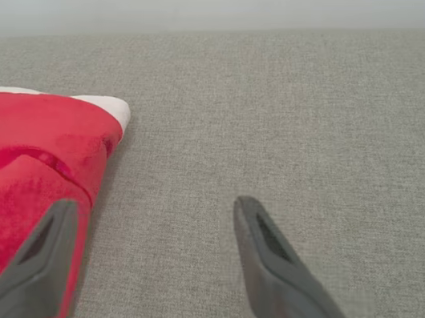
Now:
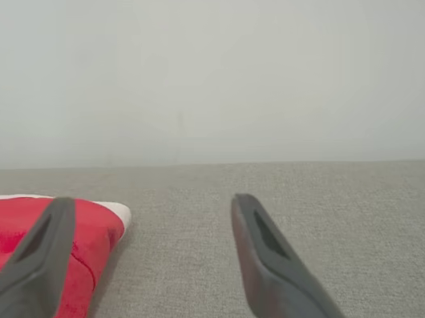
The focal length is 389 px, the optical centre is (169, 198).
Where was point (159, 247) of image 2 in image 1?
[164, 150]
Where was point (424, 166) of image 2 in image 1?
out of view
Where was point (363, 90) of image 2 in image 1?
out of view
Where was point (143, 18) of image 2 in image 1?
out of view
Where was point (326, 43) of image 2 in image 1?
out of view
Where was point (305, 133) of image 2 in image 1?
out of view
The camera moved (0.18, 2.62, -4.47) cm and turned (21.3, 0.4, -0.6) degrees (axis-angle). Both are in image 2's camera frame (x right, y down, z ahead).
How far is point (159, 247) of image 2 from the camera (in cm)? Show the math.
Same point in image 1: (164, 150)
Lens distortion: small
With the camera's turn undone = (164, 150) rotated by (-21.3, -0.4, 0.6) degrees = (161, 297)
Disparity in y = 297 - 247 = 50 px
Pixels from centre = 297 - 198 = 99 px
Depth = (focal length * move down - pixels from centre * move ahead) / disparity = (389 * 2.62 - 99 * (-4.47)) / 50 = (1019.18 - (-442.53)) / 50 = 1461.71 / 50 = 29.2 cm
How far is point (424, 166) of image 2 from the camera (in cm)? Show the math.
Same point in image 1: out of view, so can't triangulate
Depth by eye: about 36.7 cm
